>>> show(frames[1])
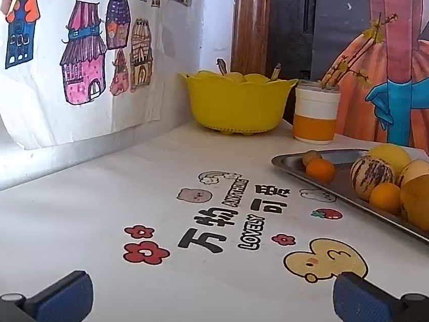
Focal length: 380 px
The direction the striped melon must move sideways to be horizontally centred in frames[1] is left.
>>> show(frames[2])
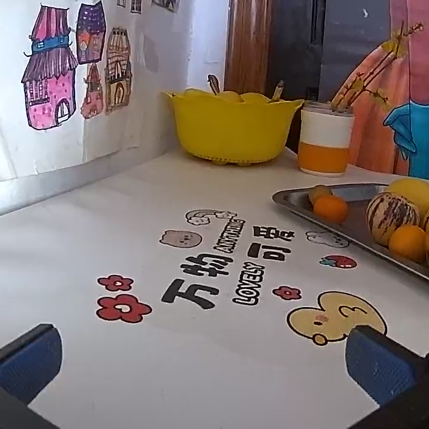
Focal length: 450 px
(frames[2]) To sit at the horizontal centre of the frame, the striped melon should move left.
